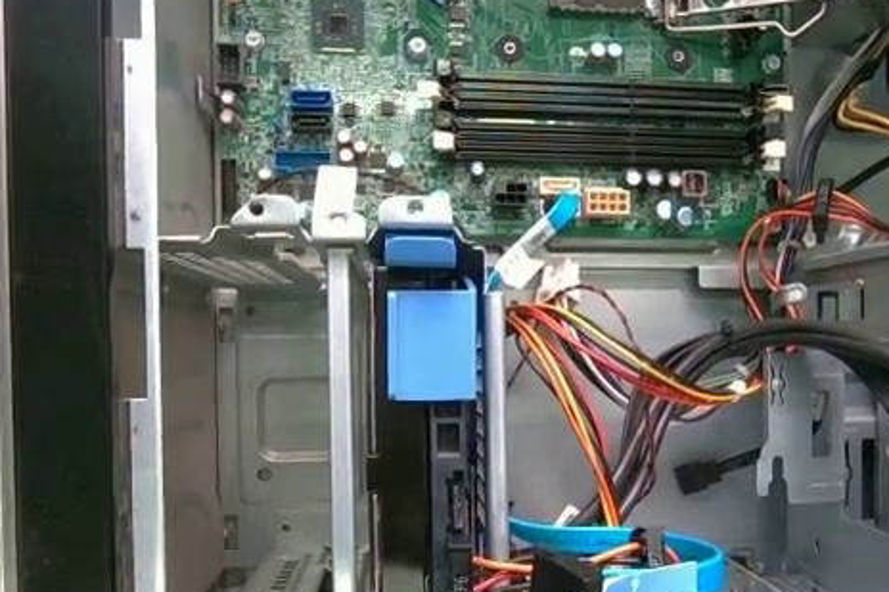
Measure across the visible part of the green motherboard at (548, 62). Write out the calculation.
Actual size ≈ 23.9 cm
Edge pixels: (219, 62), (780, 62)
Apparent size = 780 - 219 = 561 px
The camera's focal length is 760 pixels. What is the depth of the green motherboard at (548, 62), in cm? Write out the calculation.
Distance = focal length × actual size / apparent size = 760 × 23.9 / 561 = 32.4 cm
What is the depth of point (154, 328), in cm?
16.1
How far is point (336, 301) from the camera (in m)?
0.178
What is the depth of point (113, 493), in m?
0.154
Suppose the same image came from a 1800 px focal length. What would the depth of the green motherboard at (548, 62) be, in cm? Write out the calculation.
Distance = focal length × actual size / apparent size = 1800 × 23.9 / 561 = 76.7 cm
